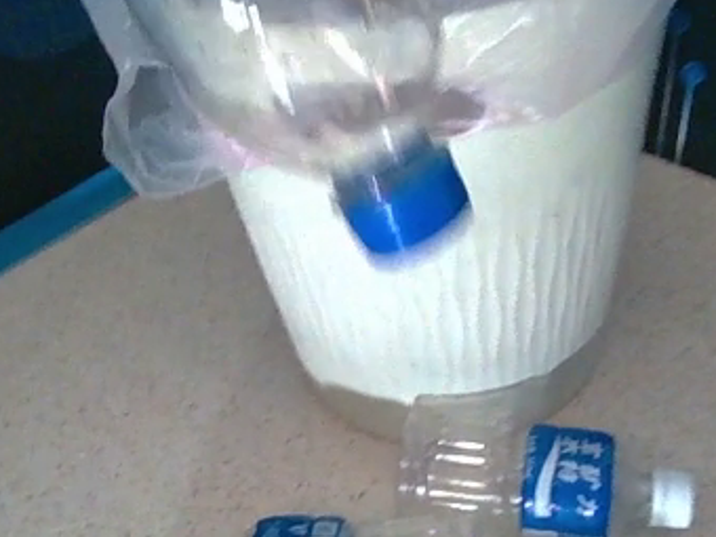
At what distance from the camera does the spot at pixel (121, 264) appear? I need it in cm. 70.8 cm
At what distance from the camera does the spot at pixel (300, 228) appear? I need it in cm. 40.8 cm
At what distance from the camera does the spot at pixel (493, 234) appear? I need it in cm. 39.2 cm
At what distance from the camera does the spot at pixel (422, 340) appear? I need it in cm. 44.4 cm
At what distance from the camera does the spot at pixel (337, 335) appear? I need it in cm. 46.9 cm
